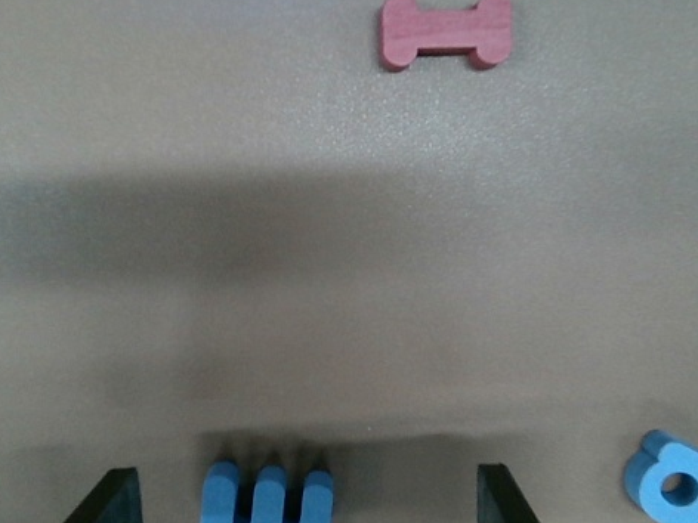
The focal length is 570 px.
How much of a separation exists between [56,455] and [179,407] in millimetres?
39

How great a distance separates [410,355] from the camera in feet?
0.529

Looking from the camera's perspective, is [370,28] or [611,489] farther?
[611,489]

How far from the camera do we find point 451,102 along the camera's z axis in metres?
0.151

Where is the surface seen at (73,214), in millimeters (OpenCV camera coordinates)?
(-74, -12, 152)

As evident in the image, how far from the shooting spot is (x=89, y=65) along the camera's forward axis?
147 millimetres

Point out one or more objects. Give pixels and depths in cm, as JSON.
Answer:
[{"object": "blue letter", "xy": [266, 510], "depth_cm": 15.5}]

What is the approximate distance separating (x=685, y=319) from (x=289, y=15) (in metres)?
0.138

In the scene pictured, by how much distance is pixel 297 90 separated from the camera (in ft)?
0.491

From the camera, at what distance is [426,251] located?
0.515 feet

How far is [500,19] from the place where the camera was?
14.2 centimetres

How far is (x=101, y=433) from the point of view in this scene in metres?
0.162

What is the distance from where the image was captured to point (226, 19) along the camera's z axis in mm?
146

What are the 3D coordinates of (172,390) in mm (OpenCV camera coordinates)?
(-50, 37, 161)

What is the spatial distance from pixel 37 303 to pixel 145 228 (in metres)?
0.037

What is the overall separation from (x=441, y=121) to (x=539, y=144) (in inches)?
1.06
